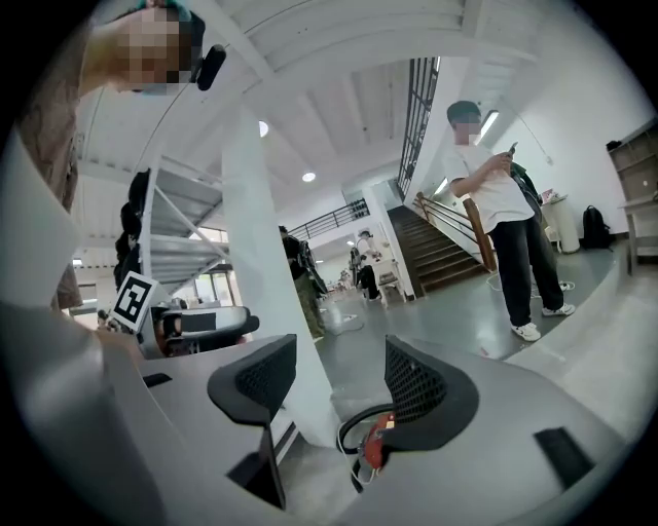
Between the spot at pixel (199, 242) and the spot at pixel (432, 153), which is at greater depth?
The spot at pixel (432, 153).
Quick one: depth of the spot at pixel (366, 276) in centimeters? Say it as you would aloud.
Three hundred thirty-seven centimetres.
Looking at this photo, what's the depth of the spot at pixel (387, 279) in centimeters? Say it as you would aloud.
Two hundred seventy-three centimetres.
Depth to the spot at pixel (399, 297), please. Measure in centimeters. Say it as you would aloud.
Two hundred seventy-nine centimetres.
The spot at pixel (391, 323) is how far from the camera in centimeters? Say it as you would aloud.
One hundred seventy-seven centimetres.
